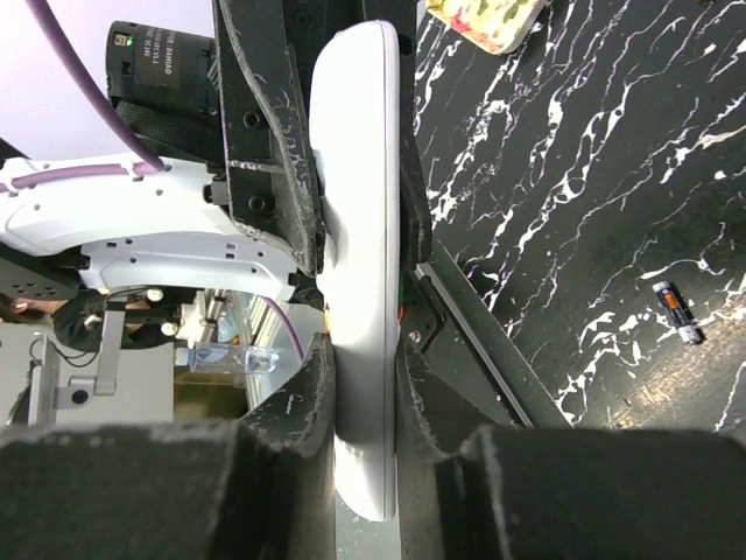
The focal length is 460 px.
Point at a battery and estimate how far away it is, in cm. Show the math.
Position in the image: (669, 300)
Edges: (659, 283), (696, 344)
Apparent size = √((696 − 659)² + (344 − 283)²) = 71 px
Real size ≈ 4.4 cm
Depth = focal length × real size ÷ apparent size = 460 × 4.4 ÷ 71 = 28.5 cm
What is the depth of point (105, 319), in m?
0.754
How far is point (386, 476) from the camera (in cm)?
13.3
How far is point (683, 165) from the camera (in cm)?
30.8
